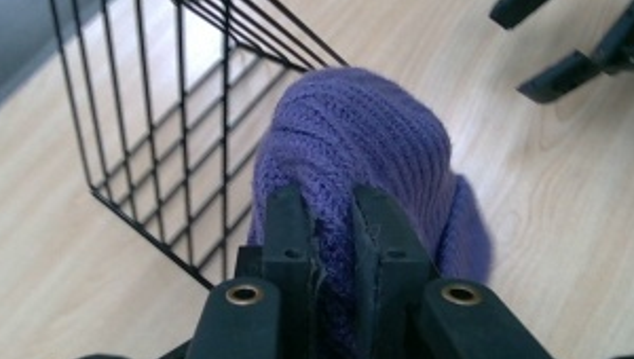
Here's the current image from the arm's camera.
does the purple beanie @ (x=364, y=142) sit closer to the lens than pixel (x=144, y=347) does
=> Yes
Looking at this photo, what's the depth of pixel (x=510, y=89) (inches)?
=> Approximately 14.0 in
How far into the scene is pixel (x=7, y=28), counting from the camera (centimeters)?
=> Approximately 153.1 cm
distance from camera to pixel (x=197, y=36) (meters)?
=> Approximately 0.447 m
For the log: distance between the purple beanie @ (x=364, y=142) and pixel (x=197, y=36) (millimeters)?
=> Approximately 372 mm
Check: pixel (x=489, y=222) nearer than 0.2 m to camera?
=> No
